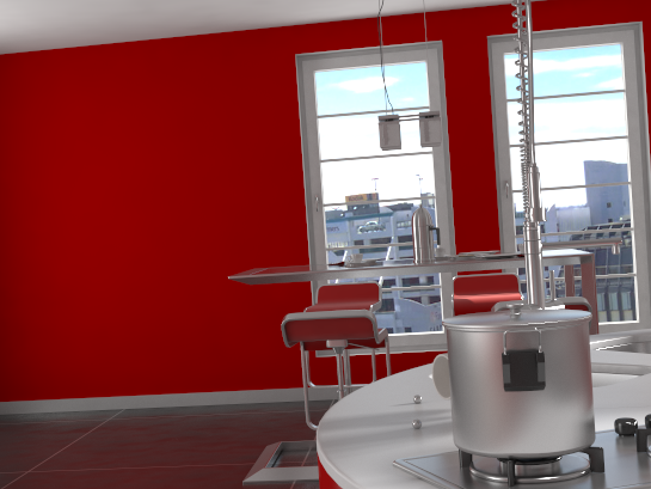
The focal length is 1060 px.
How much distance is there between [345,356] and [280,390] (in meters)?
1.31

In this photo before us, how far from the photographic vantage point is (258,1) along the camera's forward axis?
6.48 m

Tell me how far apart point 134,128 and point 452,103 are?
2219 mm

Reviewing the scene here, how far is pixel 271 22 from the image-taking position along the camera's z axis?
716 centimetres

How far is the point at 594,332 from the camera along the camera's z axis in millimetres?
4935

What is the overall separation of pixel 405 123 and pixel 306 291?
1.35 metres

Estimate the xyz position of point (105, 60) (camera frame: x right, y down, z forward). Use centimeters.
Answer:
(-156, -130, 745)

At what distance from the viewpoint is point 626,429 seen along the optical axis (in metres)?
1.54

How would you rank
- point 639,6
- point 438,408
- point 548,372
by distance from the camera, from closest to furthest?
point 548,372 → point 438,408 → point 639,6

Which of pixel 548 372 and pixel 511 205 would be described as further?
pixel 511 205

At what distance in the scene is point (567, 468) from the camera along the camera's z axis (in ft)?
4.42

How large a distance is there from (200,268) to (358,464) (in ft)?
19.7

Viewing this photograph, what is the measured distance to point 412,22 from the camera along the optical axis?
7256 mm

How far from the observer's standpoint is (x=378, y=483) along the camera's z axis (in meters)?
1.37

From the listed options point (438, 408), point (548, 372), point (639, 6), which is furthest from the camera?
point (639, 6)

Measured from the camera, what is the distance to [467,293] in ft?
20.7

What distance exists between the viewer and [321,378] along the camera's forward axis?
7371 millimetres

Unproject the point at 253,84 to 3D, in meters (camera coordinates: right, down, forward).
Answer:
(-0.50, -1.11, 7.36)

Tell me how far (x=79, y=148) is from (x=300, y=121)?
1.59 metres

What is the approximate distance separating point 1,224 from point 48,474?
2.59 meters

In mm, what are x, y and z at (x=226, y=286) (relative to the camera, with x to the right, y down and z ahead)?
(-698, 294, 7418)

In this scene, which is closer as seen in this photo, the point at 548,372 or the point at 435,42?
the point at 548,372

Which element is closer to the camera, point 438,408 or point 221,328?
point 438,408
